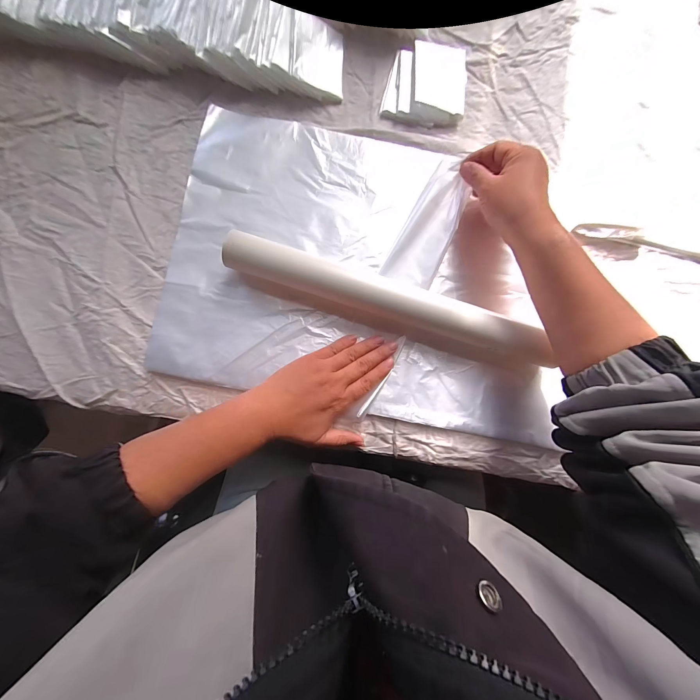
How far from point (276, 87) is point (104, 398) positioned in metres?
0.41

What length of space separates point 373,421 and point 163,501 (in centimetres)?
20.1

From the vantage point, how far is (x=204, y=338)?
12.84 inches

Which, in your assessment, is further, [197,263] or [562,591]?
[197,263]

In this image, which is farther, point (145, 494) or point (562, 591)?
point (145, 494)

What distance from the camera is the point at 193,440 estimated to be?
256mm

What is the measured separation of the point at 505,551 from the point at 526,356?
7.75 inches

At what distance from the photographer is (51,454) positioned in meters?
0.23

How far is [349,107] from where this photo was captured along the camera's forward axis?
14.64 inches

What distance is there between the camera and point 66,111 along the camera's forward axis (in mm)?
348

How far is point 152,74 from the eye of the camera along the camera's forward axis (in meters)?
0.36

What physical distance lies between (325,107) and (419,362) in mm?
325

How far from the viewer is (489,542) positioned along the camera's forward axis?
0.24 metres

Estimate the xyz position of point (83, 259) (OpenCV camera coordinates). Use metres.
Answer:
(-0.288, -0.098, 0.331)

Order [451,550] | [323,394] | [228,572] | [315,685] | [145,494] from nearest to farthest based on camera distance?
[315,685], [451,550], [228,572], [145,494], [323,394]

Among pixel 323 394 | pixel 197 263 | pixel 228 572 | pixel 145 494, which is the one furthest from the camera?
pixel 197 263

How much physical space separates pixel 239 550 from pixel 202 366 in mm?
197

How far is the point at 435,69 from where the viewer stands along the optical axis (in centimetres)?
36.6

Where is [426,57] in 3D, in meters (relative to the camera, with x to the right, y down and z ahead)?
(0.091, -0.349, 0.365)

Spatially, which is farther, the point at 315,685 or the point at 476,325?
the point at 476,325

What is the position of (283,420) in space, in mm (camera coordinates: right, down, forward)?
(-63, 67, 290)

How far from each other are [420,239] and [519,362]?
17.6 cm

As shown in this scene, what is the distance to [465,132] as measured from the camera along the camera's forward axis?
0.38 meters
